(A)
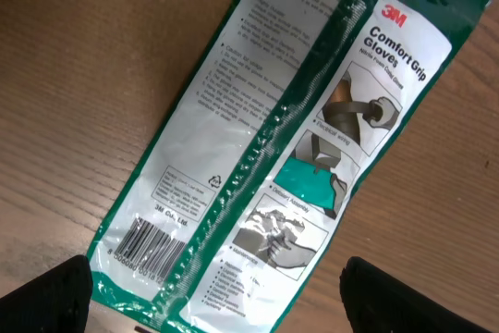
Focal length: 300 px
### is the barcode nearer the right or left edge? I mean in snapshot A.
left

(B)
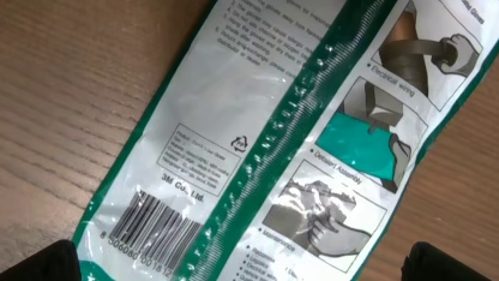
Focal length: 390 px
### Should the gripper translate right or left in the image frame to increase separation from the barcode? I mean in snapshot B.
right

